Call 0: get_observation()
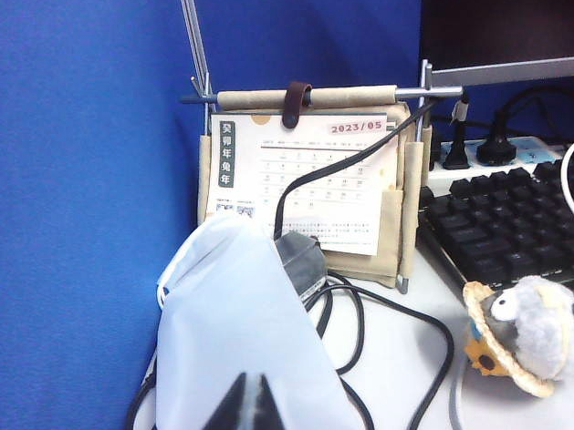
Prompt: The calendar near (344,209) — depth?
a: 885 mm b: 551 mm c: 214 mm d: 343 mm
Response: d

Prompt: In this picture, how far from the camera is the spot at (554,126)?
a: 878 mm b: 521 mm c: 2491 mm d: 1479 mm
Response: b

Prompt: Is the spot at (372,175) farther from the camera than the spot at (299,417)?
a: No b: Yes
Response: b

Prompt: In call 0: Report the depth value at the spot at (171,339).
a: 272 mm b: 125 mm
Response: a

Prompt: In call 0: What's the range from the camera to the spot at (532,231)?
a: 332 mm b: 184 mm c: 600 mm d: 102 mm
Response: a

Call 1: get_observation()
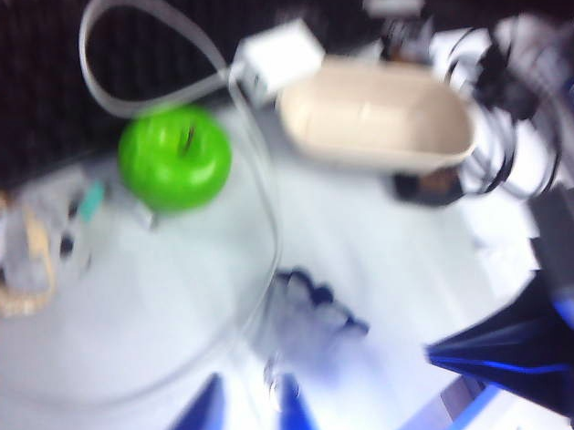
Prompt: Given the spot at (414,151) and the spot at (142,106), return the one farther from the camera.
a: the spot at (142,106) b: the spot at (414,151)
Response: b

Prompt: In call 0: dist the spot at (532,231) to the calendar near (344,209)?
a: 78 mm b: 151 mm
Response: b

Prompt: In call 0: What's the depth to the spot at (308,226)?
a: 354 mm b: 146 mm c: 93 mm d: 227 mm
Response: a

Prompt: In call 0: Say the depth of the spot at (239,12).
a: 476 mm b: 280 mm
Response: a

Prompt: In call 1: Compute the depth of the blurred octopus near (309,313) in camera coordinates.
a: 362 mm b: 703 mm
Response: a

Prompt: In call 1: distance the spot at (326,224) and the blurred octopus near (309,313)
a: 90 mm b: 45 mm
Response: a

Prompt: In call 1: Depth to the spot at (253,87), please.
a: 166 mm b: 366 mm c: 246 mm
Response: b

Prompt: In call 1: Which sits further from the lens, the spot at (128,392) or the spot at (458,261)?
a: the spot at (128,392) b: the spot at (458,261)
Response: b

